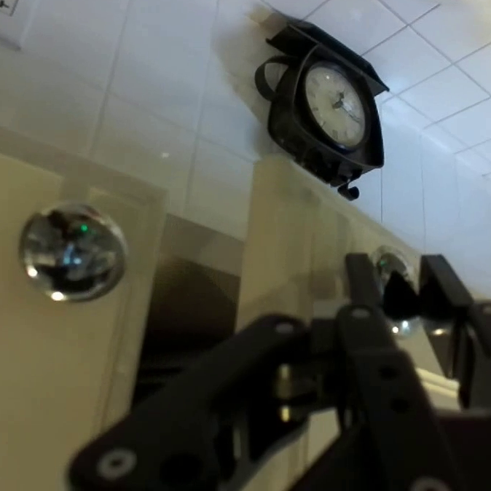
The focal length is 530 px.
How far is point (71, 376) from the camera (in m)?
0.162
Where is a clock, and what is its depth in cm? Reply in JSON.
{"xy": [323, 122], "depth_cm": 71.3}
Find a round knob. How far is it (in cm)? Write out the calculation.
Pixel: (74, 248)
Endpoints: (19, 252), (126, 252)
Apparent size = 126 - 19 = 107 px
Actual size: about 3.0 cm
Distance from the camera = focal length * actual size / apparent size = 530 * 3.0 / 107 = 14.9 cm
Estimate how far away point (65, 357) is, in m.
0.161
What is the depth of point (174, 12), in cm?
64.2
